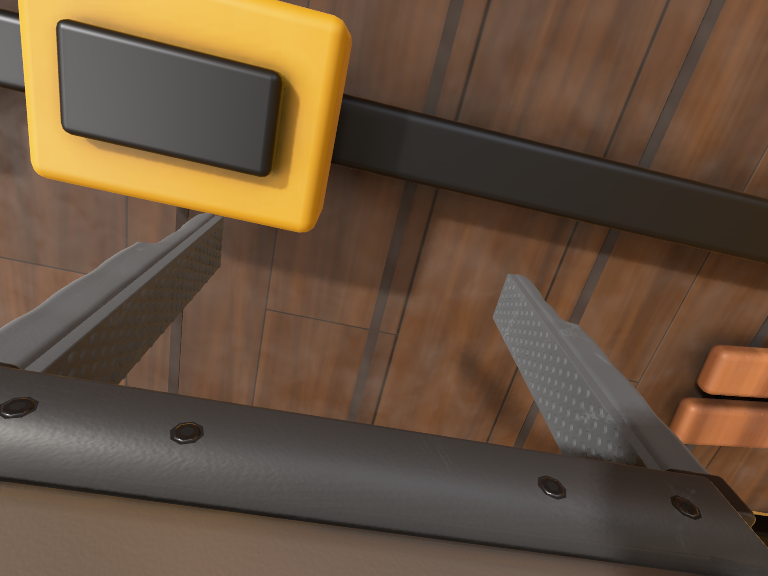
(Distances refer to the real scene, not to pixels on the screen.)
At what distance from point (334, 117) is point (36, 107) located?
17.3 cm

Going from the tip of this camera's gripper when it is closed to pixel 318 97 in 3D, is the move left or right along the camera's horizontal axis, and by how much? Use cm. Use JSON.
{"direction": "left", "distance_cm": 3.0}

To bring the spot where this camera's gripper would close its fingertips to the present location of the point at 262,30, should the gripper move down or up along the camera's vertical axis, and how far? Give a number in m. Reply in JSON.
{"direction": "up", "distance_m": 0.133}

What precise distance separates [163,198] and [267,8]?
129 mm

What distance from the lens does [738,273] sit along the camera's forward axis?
0.426m

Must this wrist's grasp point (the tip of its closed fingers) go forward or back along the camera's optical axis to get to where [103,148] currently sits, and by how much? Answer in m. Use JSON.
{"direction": "forward", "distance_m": 0.066}

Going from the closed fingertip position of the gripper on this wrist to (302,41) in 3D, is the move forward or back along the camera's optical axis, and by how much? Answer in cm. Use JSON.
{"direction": "forward", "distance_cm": 4.4}

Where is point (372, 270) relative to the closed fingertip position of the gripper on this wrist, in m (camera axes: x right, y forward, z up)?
(-0.002, 0.213, 0.008)

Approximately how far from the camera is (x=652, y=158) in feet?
1.250

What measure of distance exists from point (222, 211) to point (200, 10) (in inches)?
4.38

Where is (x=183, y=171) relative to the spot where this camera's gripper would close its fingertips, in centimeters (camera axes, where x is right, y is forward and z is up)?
(-11.5, 7.2, 6.4)

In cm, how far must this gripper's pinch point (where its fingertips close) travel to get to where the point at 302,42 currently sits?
14.1

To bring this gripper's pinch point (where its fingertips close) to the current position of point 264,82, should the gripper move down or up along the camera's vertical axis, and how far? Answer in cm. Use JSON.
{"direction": "up", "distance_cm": 10.4}

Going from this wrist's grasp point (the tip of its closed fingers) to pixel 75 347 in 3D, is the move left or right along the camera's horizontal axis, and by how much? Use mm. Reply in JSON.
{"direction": "left", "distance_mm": 59}

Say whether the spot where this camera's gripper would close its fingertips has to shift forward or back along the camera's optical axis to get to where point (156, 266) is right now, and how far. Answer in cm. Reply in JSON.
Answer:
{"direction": "back", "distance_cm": 6.8}

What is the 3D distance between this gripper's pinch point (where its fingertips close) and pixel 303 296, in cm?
23.4

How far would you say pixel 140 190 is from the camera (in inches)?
11.21

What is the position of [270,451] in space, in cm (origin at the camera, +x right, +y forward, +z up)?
(-1.7, 6.9, -2.5)

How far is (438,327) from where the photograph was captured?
0.446 m

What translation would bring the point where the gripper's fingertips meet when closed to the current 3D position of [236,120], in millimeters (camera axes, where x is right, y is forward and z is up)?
(-74, 47, 86)
